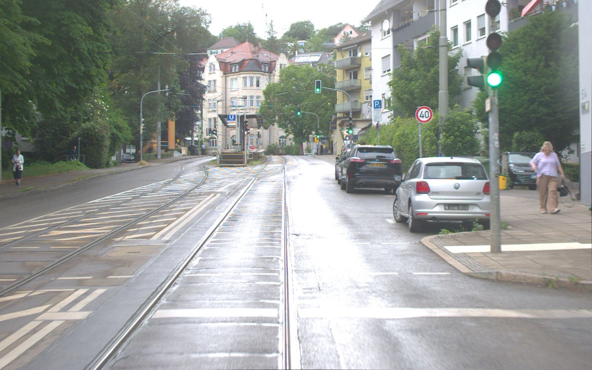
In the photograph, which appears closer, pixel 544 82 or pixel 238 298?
pixel 238 298

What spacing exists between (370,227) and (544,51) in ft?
81.5

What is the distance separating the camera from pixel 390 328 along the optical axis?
399 inches

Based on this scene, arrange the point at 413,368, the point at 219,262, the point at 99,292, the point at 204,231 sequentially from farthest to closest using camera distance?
the point at 204,231 > the point at 219,262 > the point at 99,292 > the point at 413,368

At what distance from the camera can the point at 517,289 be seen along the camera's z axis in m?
12.9

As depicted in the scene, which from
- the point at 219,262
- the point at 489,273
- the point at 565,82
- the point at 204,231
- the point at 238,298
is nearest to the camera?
the point at 238,298

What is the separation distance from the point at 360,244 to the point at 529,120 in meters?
27.0

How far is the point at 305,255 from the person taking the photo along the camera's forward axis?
1698cm

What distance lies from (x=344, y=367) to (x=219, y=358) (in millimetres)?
1049

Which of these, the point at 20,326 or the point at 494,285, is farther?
the point at 494,285

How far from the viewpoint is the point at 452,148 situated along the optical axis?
44313 mm

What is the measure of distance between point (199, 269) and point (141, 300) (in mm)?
2774

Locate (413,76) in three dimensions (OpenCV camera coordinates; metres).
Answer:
(7.47, -6.52, 65.97)

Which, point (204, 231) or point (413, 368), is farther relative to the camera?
point (204, 231)

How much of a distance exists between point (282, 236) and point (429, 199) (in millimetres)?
2883

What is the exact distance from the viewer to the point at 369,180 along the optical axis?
118 ft

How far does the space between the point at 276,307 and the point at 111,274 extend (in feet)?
13.3

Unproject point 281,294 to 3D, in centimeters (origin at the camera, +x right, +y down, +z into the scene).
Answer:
(-14, 131, 1231)

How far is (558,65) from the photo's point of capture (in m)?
45.0

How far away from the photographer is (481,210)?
1996 cm

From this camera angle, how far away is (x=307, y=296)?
12.4 m

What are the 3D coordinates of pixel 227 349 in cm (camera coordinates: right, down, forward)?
(-56, 140, 889)

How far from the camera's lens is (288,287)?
13.1 metres
